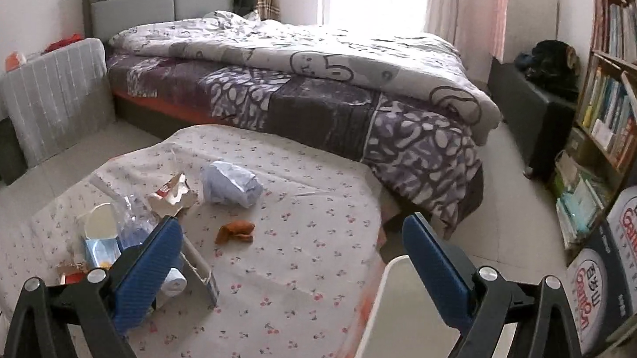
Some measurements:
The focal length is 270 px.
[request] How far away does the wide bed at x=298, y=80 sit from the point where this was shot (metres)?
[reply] It's 0.773 metres away.
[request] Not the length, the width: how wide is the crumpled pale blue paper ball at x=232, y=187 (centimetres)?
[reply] Around 6.9 centimetres across.
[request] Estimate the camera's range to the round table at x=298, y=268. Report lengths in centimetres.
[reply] About 34.5 centimetres from the camera.
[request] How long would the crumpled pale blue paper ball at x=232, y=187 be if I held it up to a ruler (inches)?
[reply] I make the crumpled pale blue paper ball at x=232, y=187 about 4.0 inches.
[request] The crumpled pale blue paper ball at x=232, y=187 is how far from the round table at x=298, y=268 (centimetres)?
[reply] My estimate is 16.0 centimetres.
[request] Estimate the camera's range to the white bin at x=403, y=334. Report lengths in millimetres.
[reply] Approximately 306 millimetres.
